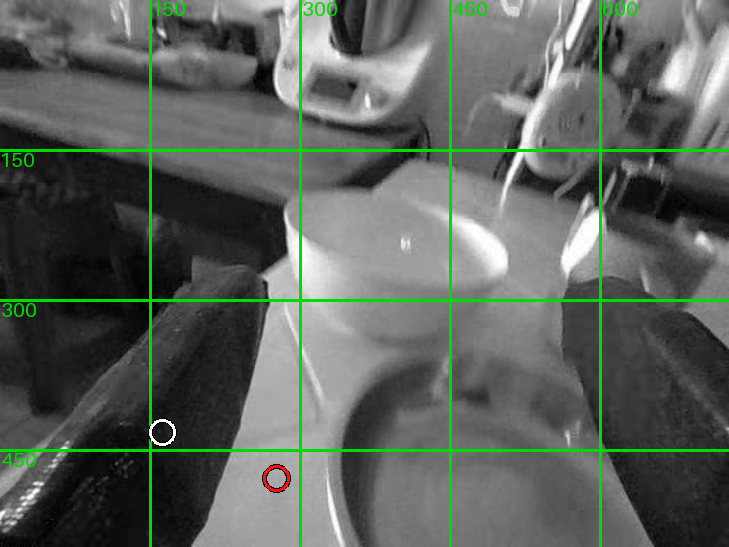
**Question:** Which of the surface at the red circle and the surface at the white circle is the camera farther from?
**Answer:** surface at the red circle

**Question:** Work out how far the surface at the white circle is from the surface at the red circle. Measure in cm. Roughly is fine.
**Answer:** 15

